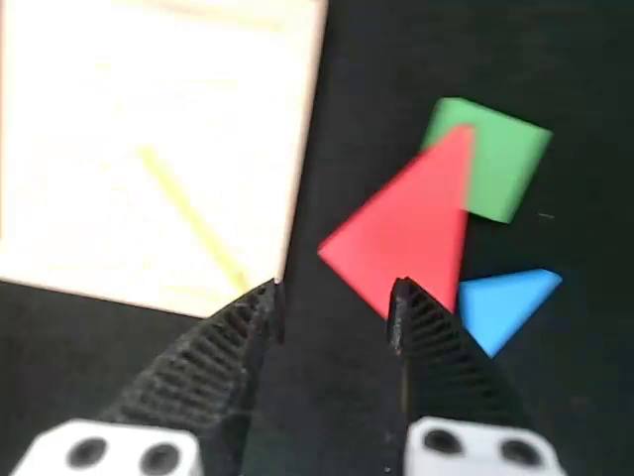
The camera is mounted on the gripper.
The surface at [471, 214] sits 17.6 centimeters from the camera.
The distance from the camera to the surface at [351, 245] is 17.1 centimeters.
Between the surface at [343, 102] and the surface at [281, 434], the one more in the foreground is the surface at [343, 102].
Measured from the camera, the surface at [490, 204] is 17.1 centimeters away.
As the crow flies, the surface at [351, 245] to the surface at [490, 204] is 5.5 centimeters.
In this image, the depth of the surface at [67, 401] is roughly 18.8 centimeters.
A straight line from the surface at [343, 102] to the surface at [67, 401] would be 16.5 centimeters long.
